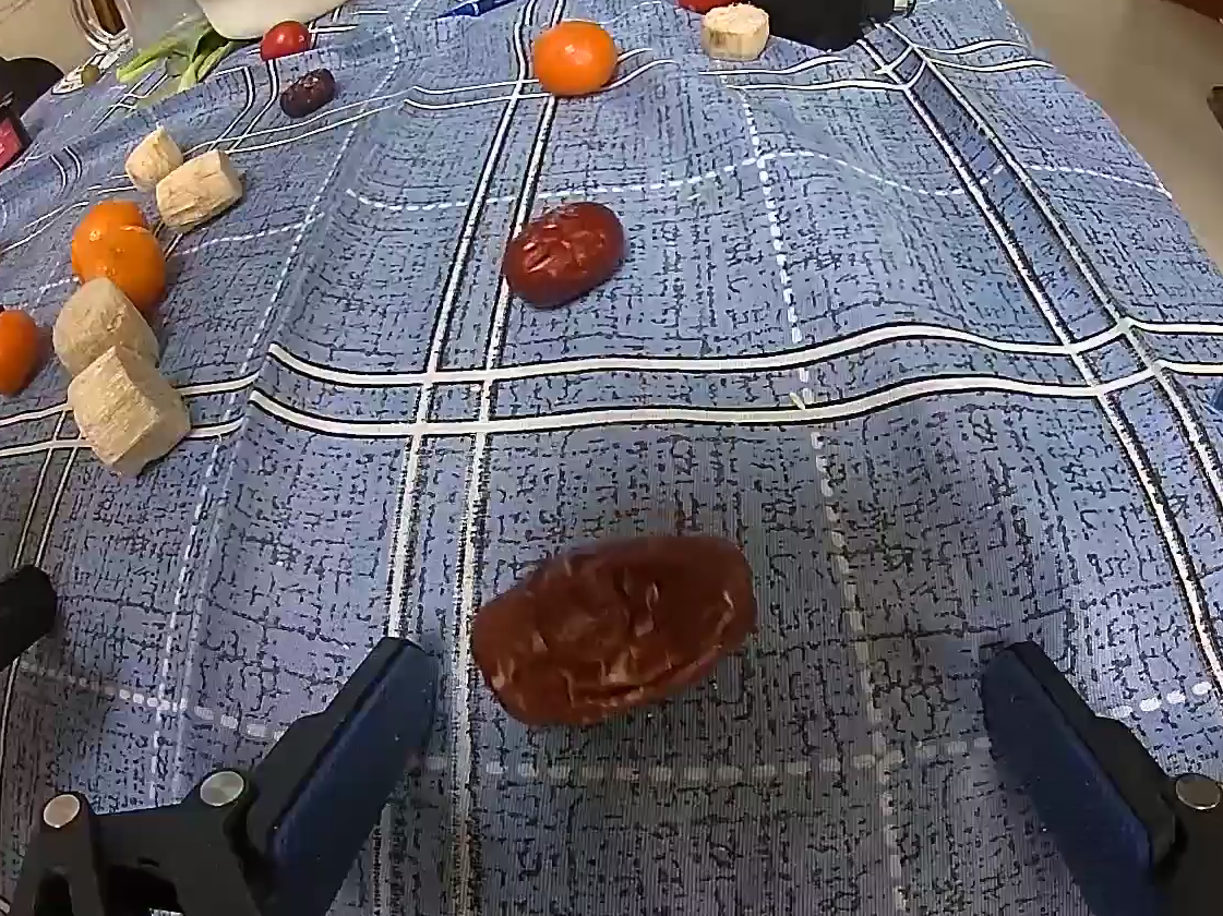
1. Does a 40 millimeters opening suffice to grasp the wrinkled red date across its width? Yes or no?
yes
2. Estimate the camera's range to the wrinkled red date. Roughly is fine.
94 millimeters
